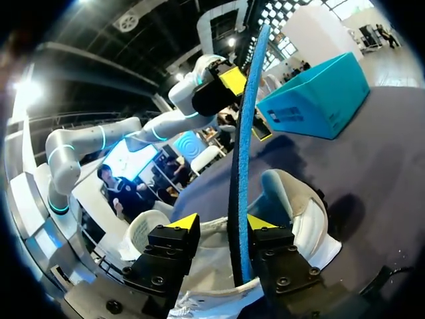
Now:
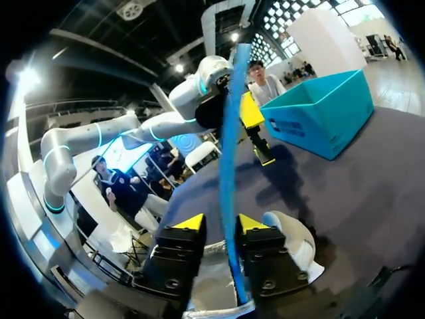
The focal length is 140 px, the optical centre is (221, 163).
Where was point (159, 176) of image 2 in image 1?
[166, 184]
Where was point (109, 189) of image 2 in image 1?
[116, 199]
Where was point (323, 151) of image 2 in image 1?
[323, 131]
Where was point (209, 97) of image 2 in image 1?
[204, 84]
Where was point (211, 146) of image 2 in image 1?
[216, 150]
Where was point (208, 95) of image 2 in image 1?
[203, 83]
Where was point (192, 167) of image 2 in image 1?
[198, 171]
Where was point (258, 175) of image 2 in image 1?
[262, 165]
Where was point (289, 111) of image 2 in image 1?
[285, 97]
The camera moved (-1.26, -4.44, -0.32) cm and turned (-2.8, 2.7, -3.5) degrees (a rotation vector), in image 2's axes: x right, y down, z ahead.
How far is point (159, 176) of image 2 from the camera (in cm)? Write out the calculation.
Same point in image 1: (166, 184)
Lens distortion: too large to triangulate
Estimated depth: about 344.2 cm
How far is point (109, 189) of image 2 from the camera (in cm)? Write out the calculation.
Same point in image 1: (116, 199)
Lens distortion: too large to triangulate
Estimated depth: about 122.3 cm
